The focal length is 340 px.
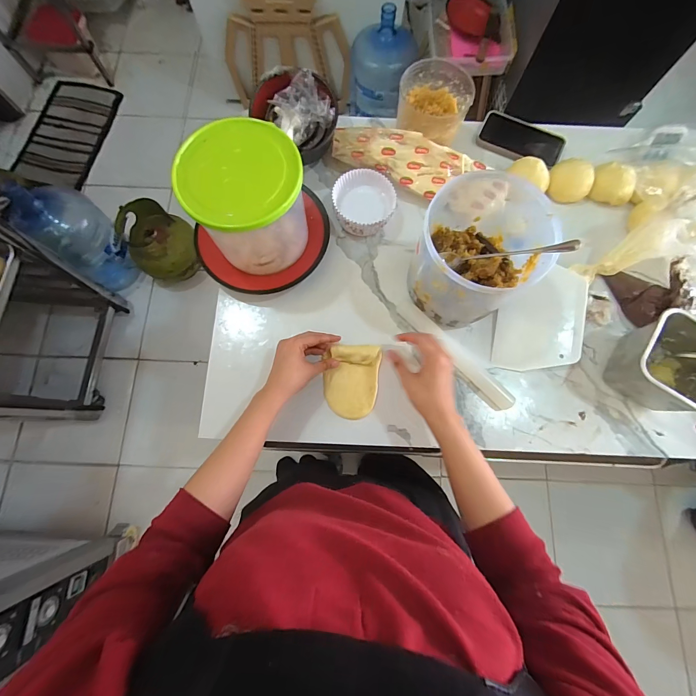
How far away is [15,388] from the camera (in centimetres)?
126.4

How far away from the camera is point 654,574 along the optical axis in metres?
1.246

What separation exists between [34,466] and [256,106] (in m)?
1.509

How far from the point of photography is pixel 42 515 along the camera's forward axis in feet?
4.050

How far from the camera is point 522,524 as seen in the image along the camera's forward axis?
370 millimetres

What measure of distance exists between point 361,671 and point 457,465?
268mm

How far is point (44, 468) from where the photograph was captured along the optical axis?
1267mm

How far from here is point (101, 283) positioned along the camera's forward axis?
1.305m

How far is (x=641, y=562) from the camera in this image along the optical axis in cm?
127.8

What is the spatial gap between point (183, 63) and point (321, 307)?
2145mm

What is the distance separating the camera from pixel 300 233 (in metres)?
0.537

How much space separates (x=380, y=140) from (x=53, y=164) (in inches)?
71.94

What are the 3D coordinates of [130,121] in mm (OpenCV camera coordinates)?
(-1103, -1149, 1699)

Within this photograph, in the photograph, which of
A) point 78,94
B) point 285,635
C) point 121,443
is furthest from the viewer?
point 78,94

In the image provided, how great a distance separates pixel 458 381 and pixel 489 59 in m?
1.438

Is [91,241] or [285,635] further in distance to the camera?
[91,241]

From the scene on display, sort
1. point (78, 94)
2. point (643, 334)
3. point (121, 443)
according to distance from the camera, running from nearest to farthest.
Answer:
1. point (643, 334)
2. point (121, 443)
3. point (78, 94)

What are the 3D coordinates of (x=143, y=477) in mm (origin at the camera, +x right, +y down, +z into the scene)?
(-772, 491, 1267)

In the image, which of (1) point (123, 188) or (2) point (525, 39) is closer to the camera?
(2) point (525, 39)

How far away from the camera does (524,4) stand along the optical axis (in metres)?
1.172

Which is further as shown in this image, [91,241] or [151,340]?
[151,340]

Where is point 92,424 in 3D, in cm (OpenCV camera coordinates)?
(-95.5, 28.5, 125.5)

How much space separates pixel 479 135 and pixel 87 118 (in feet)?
6.568
